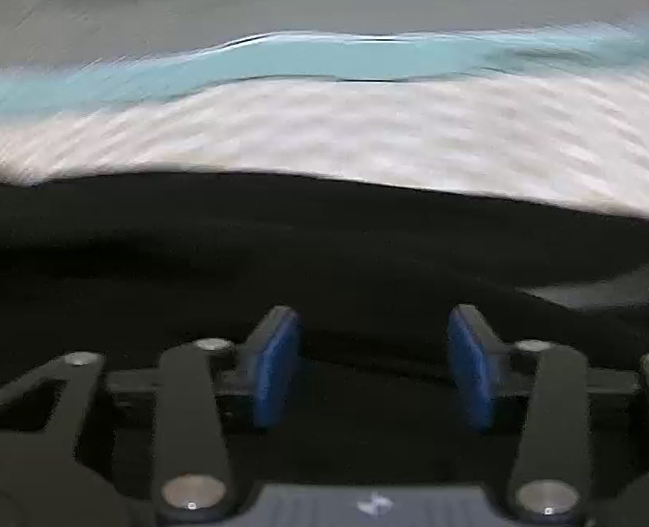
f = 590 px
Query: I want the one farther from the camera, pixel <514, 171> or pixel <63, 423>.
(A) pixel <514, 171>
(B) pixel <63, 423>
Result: A
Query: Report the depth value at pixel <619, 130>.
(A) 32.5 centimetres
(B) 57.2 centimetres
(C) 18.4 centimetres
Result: A
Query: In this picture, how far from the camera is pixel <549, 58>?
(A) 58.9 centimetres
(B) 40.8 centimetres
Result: B
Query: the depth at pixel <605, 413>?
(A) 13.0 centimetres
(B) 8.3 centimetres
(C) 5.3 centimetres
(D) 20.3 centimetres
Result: B
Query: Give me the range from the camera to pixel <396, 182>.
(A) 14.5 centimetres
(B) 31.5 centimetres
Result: B
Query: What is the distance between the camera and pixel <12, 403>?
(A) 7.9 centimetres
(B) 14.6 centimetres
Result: A
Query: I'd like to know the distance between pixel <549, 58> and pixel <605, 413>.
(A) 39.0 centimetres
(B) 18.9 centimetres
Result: A
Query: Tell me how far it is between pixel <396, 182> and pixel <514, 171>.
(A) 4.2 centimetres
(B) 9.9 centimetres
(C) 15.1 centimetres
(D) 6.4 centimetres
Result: D
